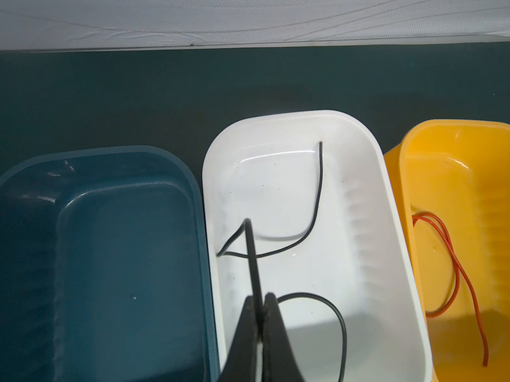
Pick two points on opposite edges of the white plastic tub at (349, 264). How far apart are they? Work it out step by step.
Actual span ≈ 16.3 cm
Edge pixels: (210, 265), (405, 245)
Span in the image = √((405 − 210)² + (265 − 245)²) = 196 px
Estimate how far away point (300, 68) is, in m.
0.291
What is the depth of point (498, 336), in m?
0.238
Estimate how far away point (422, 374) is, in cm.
16.8
